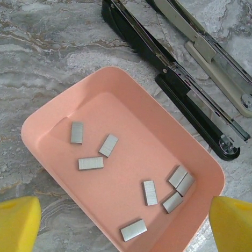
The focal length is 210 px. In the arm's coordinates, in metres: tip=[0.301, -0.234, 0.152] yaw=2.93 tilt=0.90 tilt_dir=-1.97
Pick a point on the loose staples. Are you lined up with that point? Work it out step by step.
Loose staples: at (90, 162)
Where the gripper would land, going straight down: (94, 217)
Offset right in the picture ≈ -0.008 m
Offset up in the picture ≈ 0.056 m
Picture right, in the arm's axes = (cos(yaw), sin(yaw)) = (cos(2.93), sin(2.93)) = (-0.978, 0.210)
Picture up, in the arm's axes = (-sin(yaw), cos(yaw)) = (-0.210, -0.978)
Move = offset right × picture right + offset up × picture up = -0.008 × (-0.978, 0.210) + 0.056 × (-0.210, -0.978) = (-0.004, -0.056) m
New position = tip + move = (0.301, -0.234) + (-0.004, -0.056) = (0.297, -0.290) m
Distance to move = √((-0.004)² + (-0.056)²) = 0.056 m
Lined up (within 0.02 m)? 0.056 ≥ 0.02, so no
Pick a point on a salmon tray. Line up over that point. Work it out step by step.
Salmon tray: at (49, 134)
Where the gripper would land, going straight down: (94, 217)
Offset right in the picture ≈ -0.055 m
Offset up in the picture ≈ 0.084 m
Picture right, in the arm's axes = (cos(yaw), sin(yaw)) = (cos(2.93), sin(2.93)) = (-0.978, 0.210)
Picture up, in the arm's axes = (-sin(yaw), cos(yaw)) = (-0.210, -0.978)
Move = offset right × picture right + offset up × picture up = -0.055 × (-0.978, 0.210) + 0.084 × (-0.210, -0.978) = (0.036, -0.094) m
New position = tip + move = (0.301, -0.234) + (0.036, -0.094) = (0.337, -0.328) m
Distance to move = √(0.036² + (-0.094)²) = 0.101 m
Lined up before the move (within 0.02 m)? 0.101 ≥ 0.02, so no
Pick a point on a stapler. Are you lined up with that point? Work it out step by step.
Stapler: at (184, 97)
Where the gripper would land, going straight down: (94, 217)
Offset right in the picture ≈ 0.110 m
Offset up in the picture ≈ 0.150 m
Picture right, in the arm's axes = (cos(yaw), sin(yaw)) = (cos(2.93), sin(2.93)) = (-0.978, 0.210)
Picture up, in the arm's axes = (-sin(yaw), cos(yaw)) = (-0.210, -0.978)
Move = offset right × picture right + offset up × picture up = 0.110 × (-0.978, 0.210) + 0.150 × (-0.210, -0.978) = (-0.139, -0.124) m
New position = tip + move = (0.301, -0.234) + (-0.139, -0.124) = (0.162, -0.358) m
Distance to move = √((-0.139)² + (-0.124)²) = 0.186 m
Lined up (within 0.02 m)? 0.186 ≥ 0.02, so no
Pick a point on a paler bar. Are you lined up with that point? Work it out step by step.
Paler bar: at (210, 51)
Where the gripper would land, going straight down: (94, 217)
Offset right in the picture ≈ 0.157 m
Offset up in the picture ≈ 0.230 m
Picture right, in the arm's axes = (cos(yaw), sin(yaw)) = (cos(2.93), sin(2.93)) = (-0.978, 0.210)
Picture up, in the arm's axes = (-sin(yaw), cos(yaw)) = (-0.210, -0.978)
Move = offset right × picture right + offset up × picture up = 0.157 × (-0.978, 0.210) + 0.230 × (-0.210, -0.978) = (-0.202, -0.192) m
New position = tip + move = (0.301, -0.234) + (-0.202, -0.192) = (0.099, -0.426) m
Distance to move = √((-0.202)² + (-0.192)²) = 0.279 m
Lined up (within 0.02 m)? 0.279 ≥ 0.02, so no
